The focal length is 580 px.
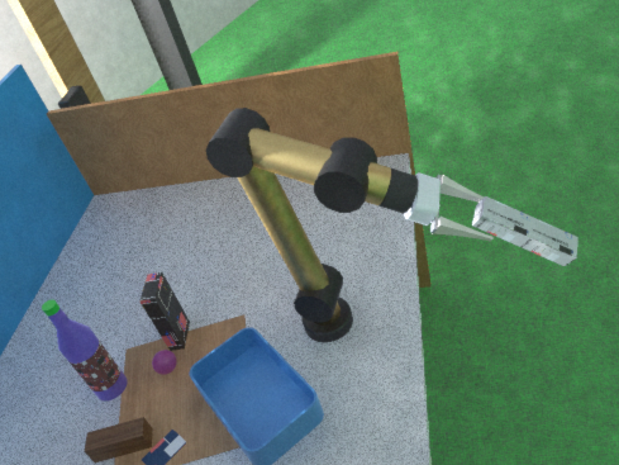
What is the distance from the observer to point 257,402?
4.230 ft

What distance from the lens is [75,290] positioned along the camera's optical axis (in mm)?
1722

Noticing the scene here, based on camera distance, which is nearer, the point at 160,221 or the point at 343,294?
the point at 343,294

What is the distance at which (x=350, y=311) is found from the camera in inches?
54.38

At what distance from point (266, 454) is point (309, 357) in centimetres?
25.9

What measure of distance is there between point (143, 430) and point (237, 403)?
0.660ft

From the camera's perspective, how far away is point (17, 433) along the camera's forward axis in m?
1.39

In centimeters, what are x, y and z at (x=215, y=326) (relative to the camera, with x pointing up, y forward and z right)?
(-23.6, 148.7, -23.6)

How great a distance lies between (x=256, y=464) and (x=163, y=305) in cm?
42.4

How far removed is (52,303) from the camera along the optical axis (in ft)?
4.02

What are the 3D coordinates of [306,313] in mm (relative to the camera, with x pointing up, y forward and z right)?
(-183, 1325, -5)

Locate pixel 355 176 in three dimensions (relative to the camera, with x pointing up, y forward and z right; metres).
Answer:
(0.091, 0.953, 0.075)

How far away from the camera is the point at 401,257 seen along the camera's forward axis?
59.68 inches

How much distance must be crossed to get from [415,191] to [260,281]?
68.6 centimetres

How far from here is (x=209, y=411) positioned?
51.38 inches

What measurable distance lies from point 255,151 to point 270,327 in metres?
0.55

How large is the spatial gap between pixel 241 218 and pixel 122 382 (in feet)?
1.99

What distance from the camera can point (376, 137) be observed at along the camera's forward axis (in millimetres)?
1819

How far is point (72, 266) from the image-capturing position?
5.940ft

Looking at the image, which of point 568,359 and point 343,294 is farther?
point 568,359
